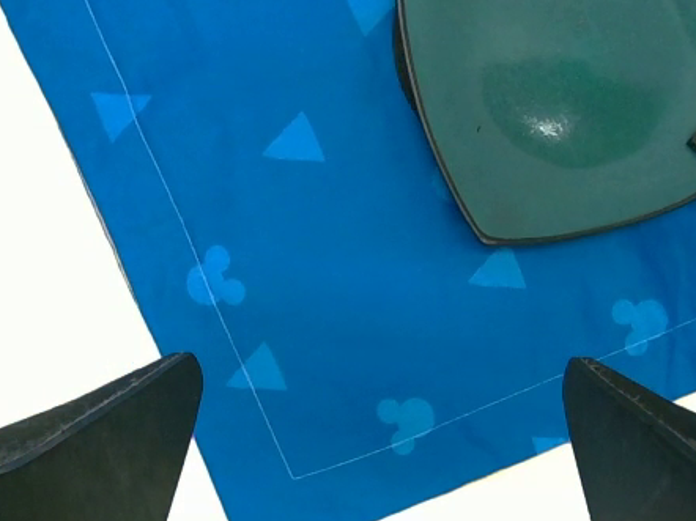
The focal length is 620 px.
**How far forward must the end effector still travel before its fingertips draw level with the blue placemat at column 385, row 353?
a) 125 mm
b) 439 mm
c) 234 mm**
a

